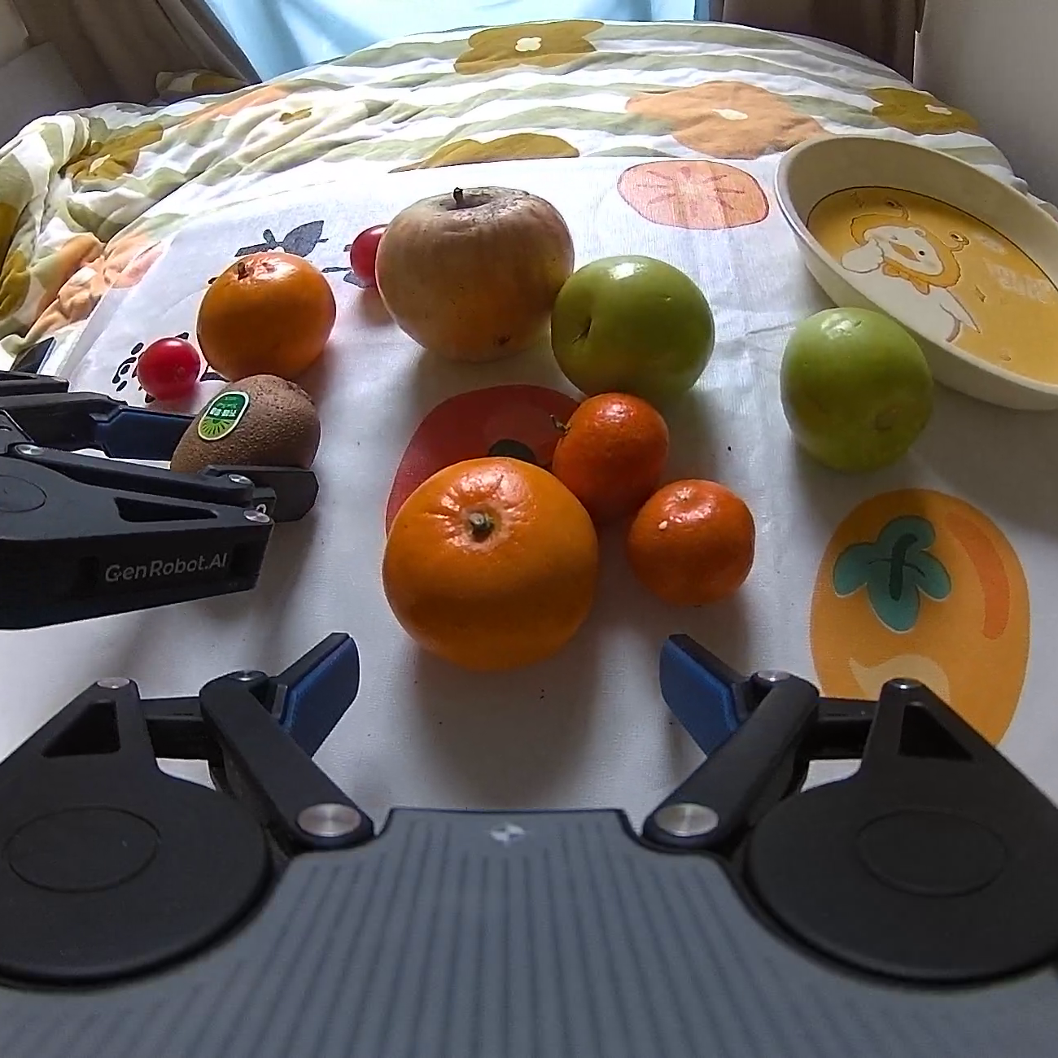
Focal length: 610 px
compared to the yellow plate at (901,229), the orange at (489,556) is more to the left in this shot.
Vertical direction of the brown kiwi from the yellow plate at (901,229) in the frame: down
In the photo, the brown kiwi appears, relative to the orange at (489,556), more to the left.
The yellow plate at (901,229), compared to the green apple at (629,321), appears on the right side in the image.
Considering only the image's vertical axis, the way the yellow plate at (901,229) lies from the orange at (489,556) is up.
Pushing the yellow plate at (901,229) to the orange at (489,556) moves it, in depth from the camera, closer
